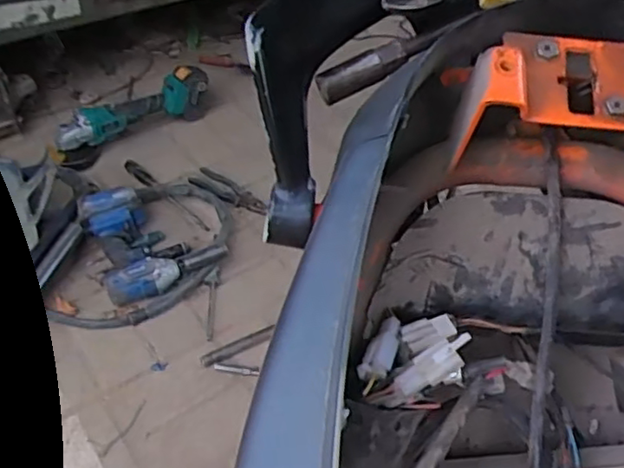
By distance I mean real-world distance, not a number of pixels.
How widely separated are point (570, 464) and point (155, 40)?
165.1cm

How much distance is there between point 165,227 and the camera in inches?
49.23

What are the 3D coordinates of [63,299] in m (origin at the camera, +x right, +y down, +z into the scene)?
(-0.430, 0.113, 1.098)

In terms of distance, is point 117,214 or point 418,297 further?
point 117,214

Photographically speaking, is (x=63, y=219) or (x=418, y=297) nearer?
(x=418, y=297)

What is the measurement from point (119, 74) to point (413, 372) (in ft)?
4.996

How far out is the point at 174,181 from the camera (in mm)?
1340

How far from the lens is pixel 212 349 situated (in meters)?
1.057

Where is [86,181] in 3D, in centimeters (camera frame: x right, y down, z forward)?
(-46.3, -10.8, 130.2)

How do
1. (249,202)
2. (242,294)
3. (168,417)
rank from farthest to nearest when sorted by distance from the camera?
(249,202) → (242,294) → (168,417)

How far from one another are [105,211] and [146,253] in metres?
0.107

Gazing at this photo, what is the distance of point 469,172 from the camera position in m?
0.353

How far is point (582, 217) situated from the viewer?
350 mm

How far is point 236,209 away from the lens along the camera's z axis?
51.24 inches

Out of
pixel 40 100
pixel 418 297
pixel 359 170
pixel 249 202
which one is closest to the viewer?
pixel 359 170

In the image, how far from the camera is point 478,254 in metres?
0.344

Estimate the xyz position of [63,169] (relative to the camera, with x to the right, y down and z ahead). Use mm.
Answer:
(-509, -132, 1300)

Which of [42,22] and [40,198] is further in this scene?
[42,22]

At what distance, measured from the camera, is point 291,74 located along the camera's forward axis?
0.304 meters

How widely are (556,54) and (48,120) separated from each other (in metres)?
1.364

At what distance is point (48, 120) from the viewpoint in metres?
1.455

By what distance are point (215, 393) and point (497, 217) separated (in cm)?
74.4

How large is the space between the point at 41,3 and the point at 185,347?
2.563 feet
